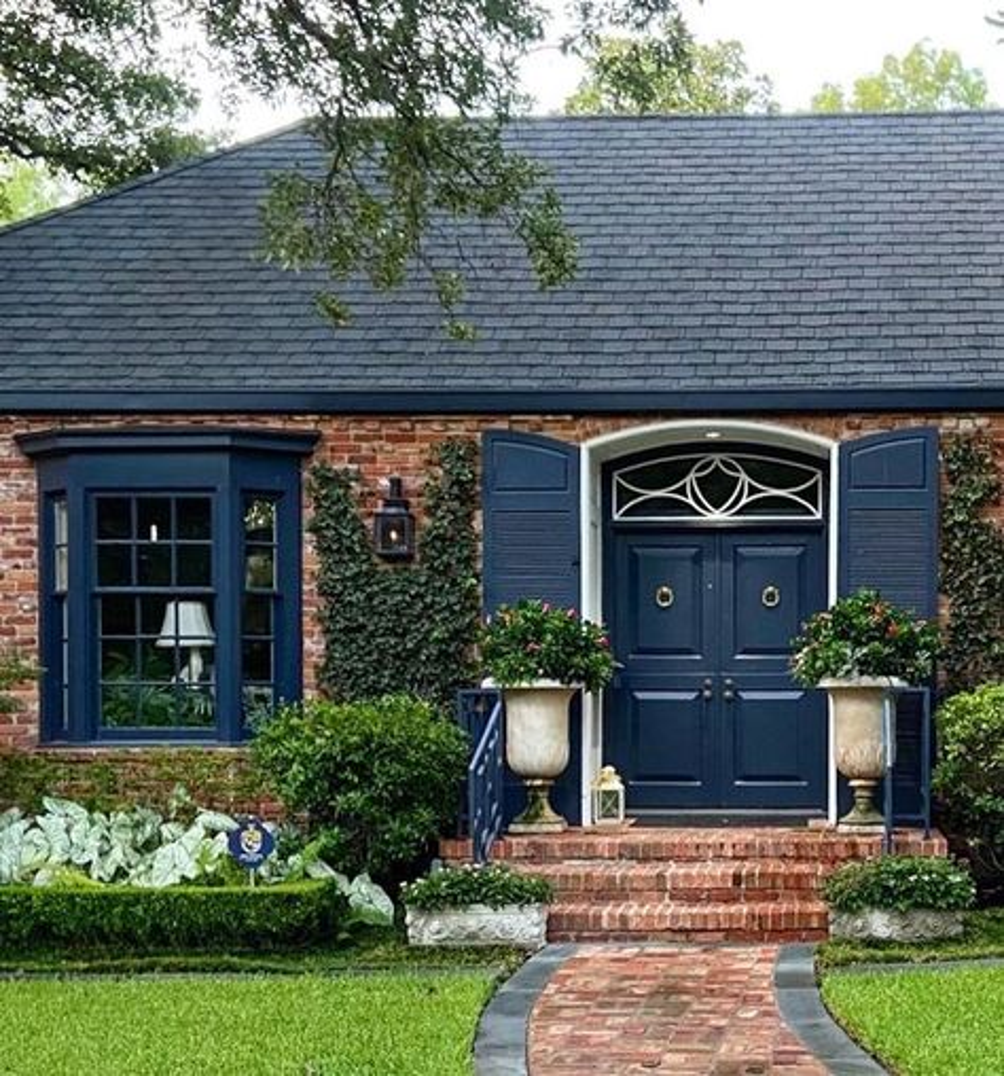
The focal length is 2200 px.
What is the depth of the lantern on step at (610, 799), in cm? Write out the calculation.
Edges: (608, 765), (608, 826)
True span ≈ 39.2 cm
Apparent span = 826 - 765 = 61 px
Distance = focal length · true span / apparent span = 2200 · 39.2 / 61 = 1413.8 cm
